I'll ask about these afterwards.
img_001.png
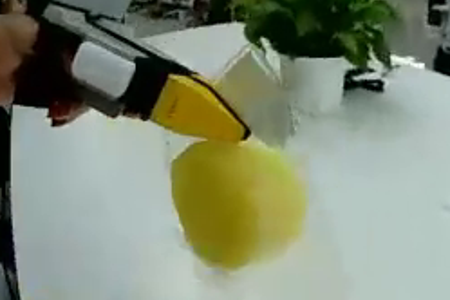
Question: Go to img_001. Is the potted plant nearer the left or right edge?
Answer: right

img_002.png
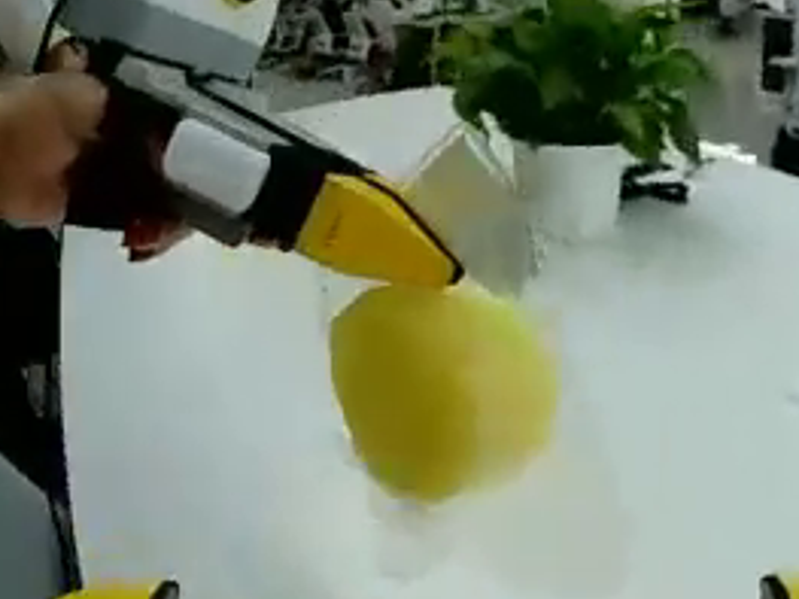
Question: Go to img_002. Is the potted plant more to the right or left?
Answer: right

